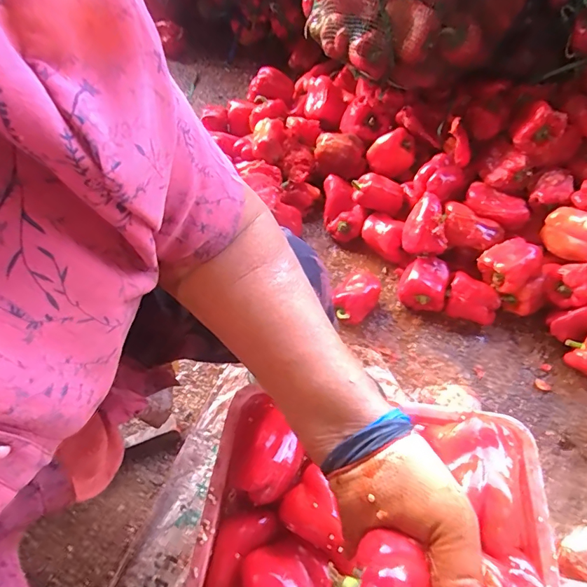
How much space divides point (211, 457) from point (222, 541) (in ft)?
0.998

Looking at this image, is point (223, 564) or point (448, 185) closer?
point (223, 564)

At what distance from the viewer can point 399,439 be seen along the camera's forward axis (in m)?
0.288

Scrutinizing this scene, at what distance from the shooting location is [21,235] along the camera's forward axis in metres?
0.191

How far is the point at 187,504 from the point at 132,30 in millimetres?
713

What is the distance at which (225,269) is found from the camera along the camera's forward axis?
12.42 inches

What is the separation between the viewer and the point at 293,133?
3.242 feet

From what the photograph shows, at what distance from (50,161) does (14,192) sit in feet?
0.106

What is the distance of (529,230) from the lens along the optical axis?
2.913 ft

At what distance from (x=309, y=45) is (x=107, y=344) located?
1165 mm

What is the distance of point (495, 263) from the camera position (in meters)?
0.805

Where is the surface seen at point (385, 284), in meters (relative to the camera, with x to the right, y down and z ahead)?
(0.194, -0.020, 0.916)

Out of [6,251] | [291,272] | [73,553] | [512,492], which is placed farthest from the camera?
[73,553]

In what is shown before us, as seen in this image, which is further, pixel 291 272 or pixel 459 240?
pixel 459 240

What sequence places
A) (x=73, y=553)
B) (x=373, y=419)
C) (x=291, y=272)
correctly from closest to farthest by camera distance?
(x=373, y=419), (x=291, y=272), (x=73, y=553)

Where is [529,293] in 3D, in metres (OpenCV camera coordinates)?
(0.452, -0.001, 0.834)

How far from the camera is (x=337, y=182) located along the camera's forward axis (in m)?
0.967

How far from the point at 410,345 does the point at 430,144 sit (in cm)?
43.7

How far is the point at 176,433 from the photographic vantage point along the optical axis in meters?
0.773

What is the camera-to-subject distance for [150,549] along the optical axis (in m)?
0.686

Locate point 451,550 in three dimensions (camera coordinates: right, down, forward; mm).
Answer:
(89, 145, 246)

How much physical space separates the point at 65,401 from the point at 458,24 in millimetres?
882

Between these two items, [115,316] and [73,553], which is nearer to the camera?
[115,316]
